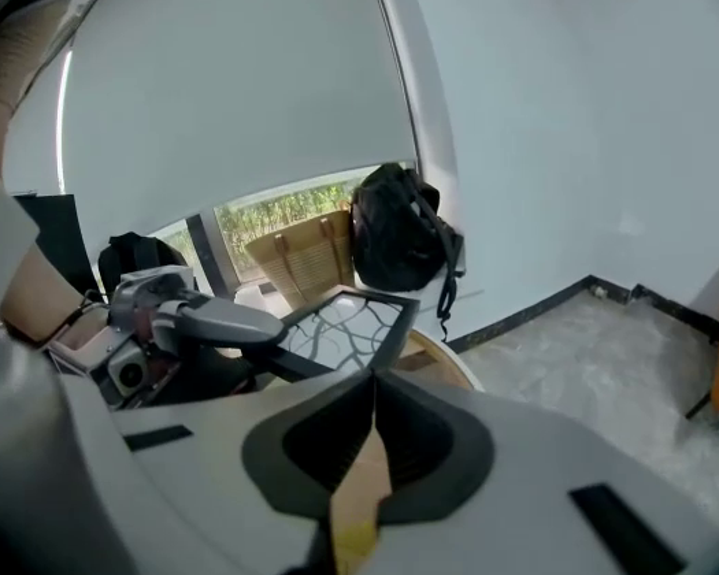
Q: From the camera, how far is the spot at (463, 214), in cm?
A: It's 53.1 centimetres away.
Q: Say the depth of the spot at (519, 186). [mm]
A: Somewhere near 519 millimetres.
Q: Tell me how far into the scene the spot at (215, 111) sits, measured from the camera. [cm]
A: I'd estimate 45.5 centimetres.
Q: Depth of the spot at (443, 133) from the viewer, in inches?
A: Roughly 18.6 inches.
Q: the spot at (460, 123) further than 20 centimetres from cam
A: yes
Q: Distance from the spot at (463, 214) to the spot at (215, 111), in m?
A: They're about 0.853 metres apart.
